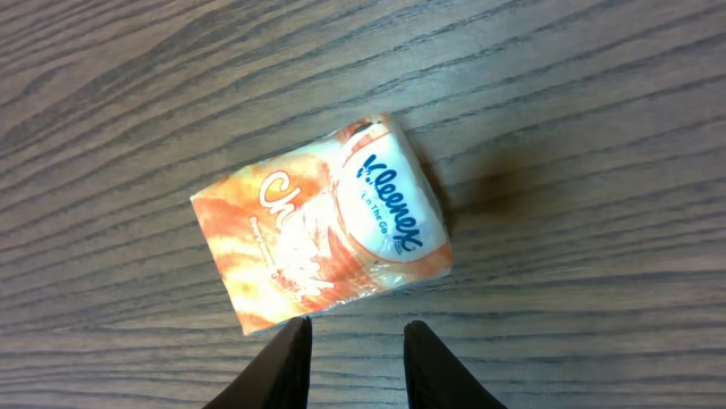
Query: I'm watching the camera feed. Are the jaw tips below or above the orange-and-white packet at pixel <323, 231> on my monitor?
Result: Below
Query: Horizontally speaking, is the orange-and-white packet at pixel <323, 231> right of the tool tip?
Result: No
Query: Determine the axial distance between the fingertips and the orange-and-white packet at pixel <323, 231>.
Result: 2.4 cm
